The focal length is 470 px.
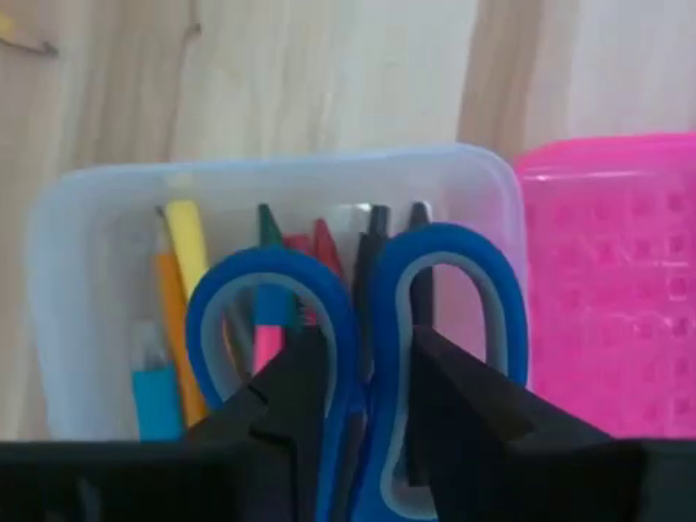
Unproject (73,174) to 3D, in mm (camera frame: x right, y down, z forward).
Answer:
(-87, -27, 143)

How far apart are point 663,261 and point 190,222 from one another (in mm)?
184

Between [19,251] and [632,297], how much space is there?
0.224m

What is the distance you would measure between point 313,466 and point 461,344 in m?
0.108

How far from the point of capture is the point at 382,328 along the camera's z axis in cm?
9.9

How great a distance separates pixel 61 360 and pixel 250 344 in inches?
2.45

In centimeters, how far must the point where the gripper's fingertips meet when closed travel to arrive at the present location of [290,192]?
6.8

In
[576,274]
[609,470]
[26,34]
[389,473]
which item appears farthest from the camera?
[576,274]

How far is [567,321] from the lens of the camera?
0.616ft

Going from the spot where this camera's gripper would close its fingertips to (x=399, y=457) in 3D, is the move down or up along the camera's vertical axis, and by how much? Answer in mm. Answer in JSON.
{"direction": "down", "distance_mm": 26}

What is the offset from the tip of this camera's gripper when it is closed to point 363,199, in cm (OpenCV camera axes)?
(0.2, -4.0, 5.4)

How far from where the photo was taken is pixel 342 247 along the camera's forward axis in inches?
6.38

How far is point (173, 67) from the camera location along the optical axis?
150 mm

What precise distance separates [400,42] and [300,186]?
6.5 cm

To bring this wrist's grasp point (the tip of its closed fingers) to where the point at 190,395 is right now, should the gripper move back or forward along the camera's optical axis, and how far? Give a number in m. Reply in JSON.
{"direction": "forward", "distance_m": 0.035}

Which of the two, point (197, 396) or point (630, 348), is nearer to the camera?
point (197, 396)

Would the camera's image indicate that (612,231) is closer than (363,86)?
No

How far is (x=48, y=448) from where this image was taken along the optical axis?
3.4 cm

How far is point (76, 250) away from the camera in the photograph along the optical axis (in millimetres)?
144

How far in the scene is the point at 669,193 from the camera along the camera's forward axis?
0.193m

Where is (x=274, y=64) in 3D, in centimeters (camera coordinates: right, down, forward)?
(-2.5, -6.7, 15.9)

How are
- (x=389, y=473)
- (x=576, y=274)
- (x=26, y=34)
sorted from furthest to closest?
1. (x=576, y=274)
2. (x=26, y=34)
3. (x=389, y=473)

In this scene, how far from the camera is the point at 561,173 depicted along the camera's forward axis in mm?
173

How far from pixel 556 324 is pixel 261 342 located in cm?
11.6

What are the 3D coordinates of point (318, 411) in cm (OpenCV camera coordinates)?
(-0.5, 2.6, 8.2)

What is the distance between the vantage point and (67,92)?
14.2 cm

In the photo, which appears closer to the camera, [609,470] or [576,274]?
[609,470]
